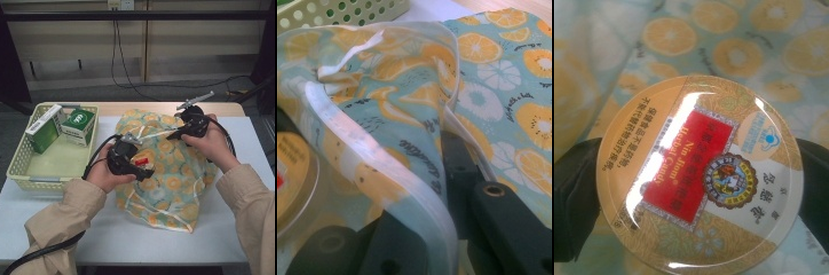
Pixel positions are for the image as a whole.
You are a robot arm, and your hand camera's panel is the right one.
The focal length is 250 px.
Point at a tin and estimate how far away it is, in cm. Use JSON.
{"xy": [700, 174], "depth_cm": 7.3}
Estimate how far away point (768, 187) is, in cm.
7.2
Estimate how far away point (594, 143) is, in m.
0.088
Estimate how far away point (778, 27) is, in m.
0.237
